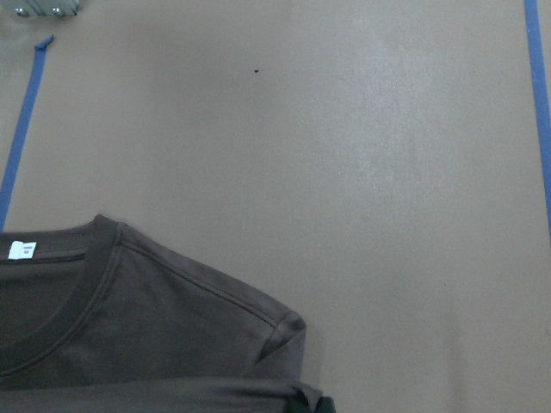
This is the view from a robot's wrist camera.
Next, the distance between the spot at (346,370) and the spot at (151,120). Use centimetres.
23 centimetres.
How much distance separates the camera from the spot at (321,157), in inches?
12 inches.
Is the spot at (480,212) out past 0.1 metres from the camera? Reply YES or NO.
YES.
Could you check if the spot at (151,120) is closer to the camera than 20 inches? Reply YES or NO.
YES.
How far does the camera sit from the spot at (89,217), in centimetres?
29 centimetres.
